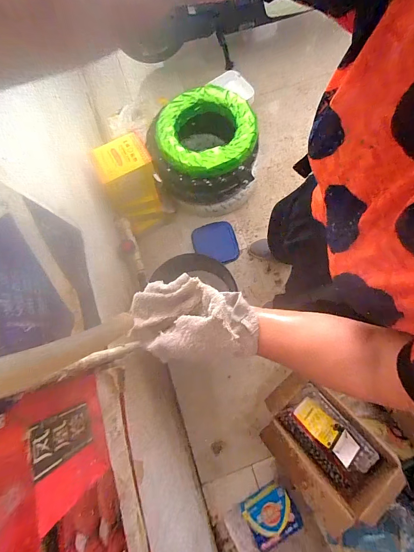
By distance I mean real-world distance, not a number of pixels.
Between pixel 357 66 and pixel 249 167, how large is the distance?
3.210 feet

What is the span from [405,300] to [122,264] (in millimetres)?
1017

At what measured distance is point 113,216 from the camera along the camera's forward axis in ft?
3.599

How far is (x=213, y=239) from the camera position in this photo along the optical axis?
4.338ft

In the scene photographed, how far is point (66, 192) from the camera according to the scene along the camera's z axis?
0.958 meters

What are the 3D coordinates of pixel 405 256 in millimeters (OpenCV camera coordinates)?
(154, -18, 209)

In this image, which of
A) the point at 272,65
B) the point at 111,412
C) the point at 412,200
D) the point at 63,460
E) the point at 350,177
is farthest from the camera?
the point at 272,65

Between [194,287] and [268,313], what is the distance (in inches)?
4.27

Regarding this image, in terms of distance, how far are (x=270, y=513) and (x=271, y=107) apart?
1983 mm

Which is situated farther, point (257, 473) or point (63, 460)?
point (257, 473)

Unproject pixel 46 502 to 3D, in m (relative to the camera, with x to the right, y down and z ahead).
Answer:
(-0.198, 0.273, 0.394)

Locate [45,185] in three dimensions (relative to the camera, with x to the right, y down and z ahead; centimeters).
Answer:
(-54.4, -32.0, 92.3)

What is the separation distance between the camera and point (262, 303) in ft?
4.188

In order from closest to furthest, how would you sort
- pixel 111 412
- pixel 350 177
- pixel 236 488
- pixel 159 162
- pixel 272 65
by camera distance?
pixel 350 177 → pixel 111 412 → pixel 159 162 → pixel 236 488 → pixel 272 65

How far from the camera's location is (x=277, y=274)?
129.3cm

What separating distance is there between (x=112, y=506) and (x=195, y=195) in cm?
97.9

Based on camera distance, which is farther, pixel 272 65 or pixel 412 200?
pixel 272 65

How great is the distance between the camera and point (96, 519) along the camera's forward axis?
477mm

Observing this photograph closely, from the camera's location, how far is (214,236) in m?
1.324

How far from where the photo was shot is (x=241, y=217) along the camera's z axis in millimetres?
1339

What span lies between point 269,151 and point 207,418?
4.372ft

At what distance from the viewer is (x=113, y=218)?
3.620ft

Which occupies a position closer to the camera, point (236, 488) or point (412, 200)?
point (412, 200)
